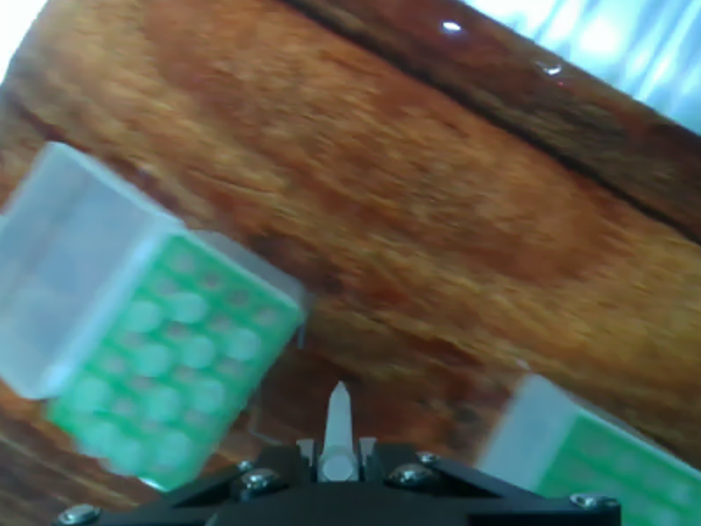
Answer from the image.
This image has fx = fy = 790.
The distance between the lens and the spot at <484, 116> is 0.546 m.
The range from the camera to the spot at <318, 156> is 0.549 m.
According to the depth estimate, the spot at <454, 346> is 0.554 m from the camera.
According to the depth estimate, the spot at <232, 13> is 0.544 m from the camera.
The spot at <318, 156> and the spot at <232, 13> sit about 0.116 m from each other.
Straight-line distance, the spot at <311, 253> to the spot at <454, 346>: 0.120 m.
